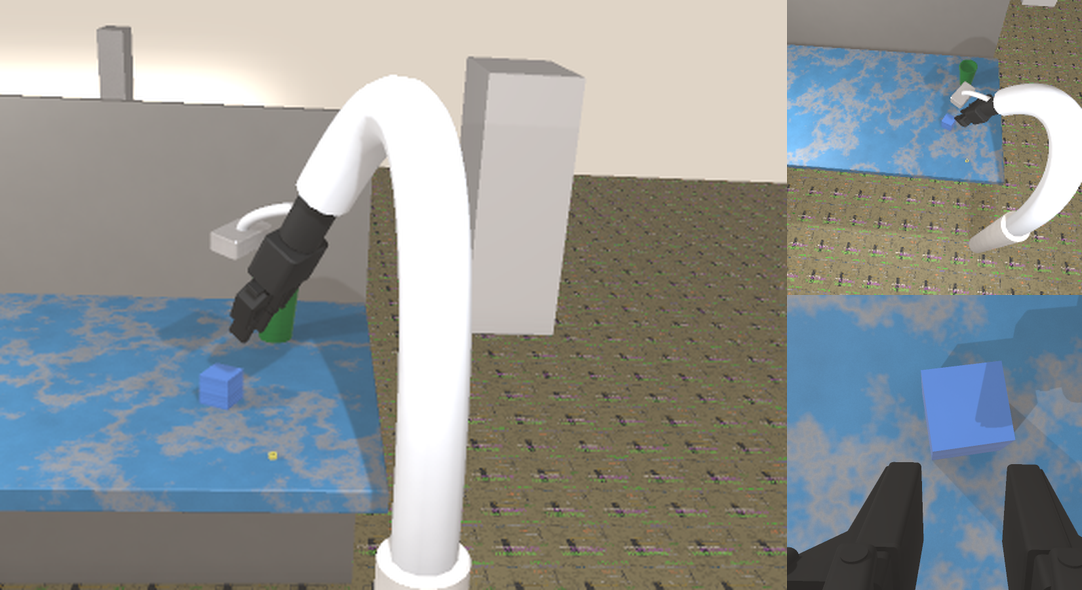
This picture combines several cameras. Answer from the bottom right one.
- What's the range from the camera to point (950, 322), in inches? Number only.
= 9.2
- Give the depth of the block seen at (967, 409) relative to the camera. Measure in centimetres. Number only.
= 18.4
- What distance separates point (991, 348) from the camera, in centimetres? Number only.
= 23.1
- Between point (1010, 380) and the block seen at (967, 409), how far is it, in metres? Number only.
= 0.059
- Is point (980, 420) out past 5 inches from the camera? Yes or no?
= Yes
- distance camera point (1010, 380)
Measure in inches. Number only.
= 9.0
